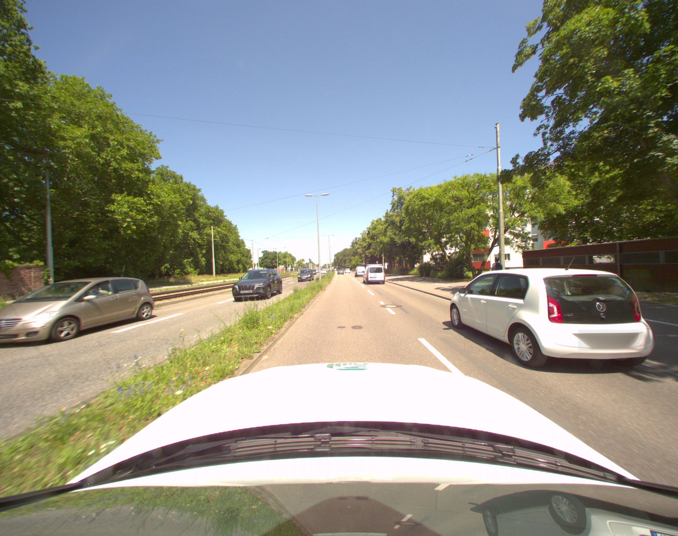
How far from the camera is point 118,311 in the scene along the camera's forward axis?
7.97 meters

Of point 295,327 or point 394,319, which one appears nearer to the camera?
point 295,327

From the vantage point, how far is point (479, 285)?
17.6 feet

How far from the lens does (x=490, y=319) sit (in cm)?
473

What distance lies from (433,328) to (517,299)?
7.98 ft

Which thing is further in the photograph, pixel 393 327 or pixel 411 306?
pixel 411 306

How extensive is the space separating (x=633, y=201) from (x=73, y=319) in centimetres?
1986

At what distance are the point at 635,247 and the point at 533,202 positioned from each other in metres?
7.92

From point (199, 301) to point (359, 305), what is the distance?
10402mm

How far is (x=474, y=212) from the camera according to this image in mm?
17674

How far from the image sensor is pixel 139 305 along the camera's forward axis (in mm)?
8717

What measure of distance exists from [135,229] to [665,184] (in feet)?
115

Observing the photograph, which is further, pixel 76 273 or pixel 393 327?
pixel 76 273

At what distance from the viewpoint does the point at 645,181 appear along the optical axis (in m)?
9.19

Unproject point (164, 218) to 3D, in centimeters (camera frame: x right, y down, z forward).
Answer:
(-1990, -523, 2823)

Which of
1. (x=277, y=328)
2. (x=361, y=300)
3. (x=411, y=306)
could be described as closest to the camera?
(x=277, y=328)

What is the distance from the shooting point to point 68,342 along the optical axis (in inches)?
240

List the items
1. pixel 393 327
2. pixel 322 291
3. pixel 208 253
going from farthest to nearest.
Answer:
pixel 208 253 > pixel 322 291 > pixel 393 327

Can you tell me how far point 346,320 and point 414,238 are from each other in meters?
24.0

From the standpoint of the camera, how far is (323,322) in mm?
7135

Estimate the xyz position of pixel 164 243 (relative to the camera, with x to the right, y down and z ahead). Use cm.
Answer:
(-2384, -309, 3380)

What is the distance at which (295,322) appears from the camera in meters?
7.32

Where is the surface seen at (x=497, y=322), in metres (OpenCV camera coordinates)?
(2.75, 0.99, 4.53)
